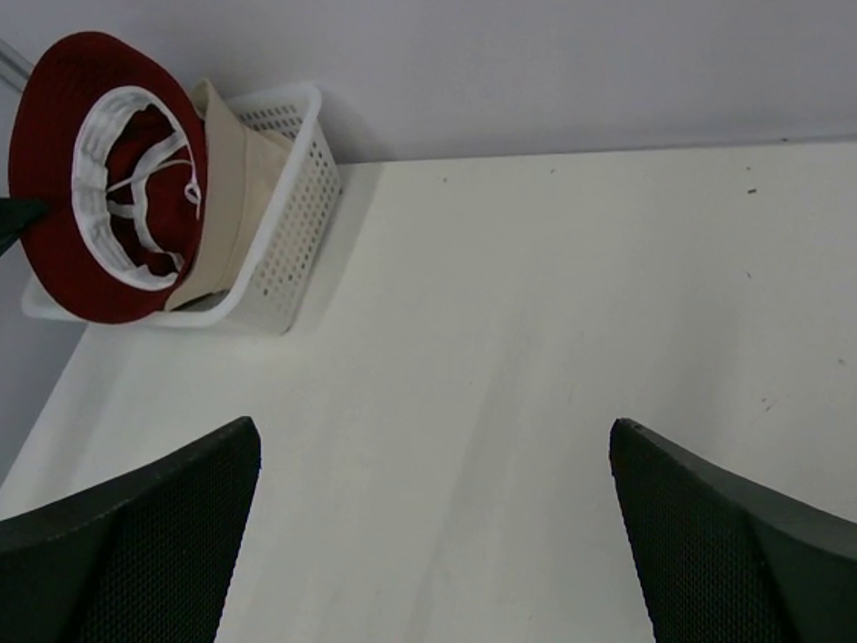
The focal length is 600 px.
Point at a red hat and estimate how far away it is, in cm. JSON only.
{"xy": [107, 137], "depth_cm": 60.0}
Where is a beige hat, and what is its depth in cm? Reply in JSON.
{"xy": [246, 157], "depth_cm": 55.7}
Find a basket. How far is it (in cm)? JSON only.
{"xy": [263, 300], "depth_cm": 53.5}
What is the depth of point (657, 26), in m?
0.404
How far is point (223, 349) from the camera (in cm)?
62.9
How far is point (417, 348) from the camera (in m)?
0.517
